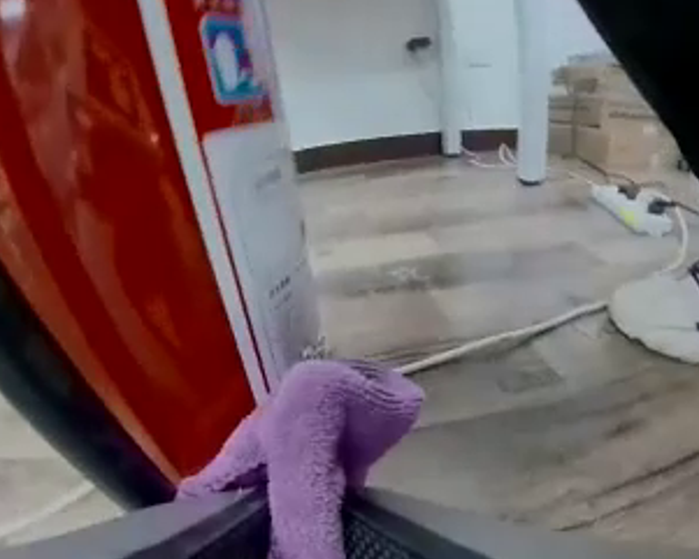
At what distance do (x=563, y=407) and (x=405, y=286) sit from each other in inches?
9.57

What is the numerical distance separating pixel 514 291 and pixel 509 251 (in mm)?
126

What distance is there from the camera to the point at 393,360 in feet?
1.08

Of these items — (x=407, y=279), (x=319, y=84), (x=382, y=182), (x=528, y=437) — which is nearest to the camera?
(x=528, y=437)

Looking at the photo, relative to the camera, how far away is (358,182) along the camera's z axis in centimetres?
102.0

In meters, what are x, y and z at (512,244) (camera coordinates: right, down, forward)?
(0.262, -0.059, 0.555)

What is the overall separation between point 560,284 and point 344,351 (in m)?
0.30

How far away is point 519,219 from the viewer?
655 millimetres

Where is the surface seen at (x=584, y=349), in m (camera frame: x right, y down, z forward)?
(0.237, 0.064, 0.323)

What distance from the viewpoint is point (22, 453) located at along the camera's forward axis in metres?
0.21

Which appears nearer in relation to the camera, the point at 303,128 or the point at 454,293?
the point at 454,293

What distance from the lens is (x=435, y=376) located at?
0.31 m

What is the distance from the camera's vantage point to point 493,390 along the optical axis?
28.6 centimetres

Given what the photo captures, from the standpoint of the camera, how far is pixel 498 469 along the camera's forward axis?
0.22 meters

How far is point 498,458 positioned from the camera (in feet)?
0.74

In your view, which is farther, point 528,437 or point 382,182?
point 382,182

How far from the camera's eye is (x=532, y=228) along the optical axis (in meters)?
0.61

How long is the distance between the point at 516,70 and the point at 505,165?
1.591ft

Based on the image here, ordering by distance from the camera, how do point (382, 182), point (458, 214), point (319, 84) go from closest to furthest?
point (458, 214), point (382, 182), point (319, 84)

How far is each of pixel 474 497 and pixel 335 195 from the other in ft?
2.61

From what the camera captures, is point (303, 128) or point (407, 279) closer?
point (407, 279)

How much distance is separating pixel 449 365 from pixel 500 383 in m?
0.05

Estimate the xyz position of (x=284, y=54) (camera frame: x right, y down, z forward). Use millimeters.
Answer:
(-196, -764, 1079)
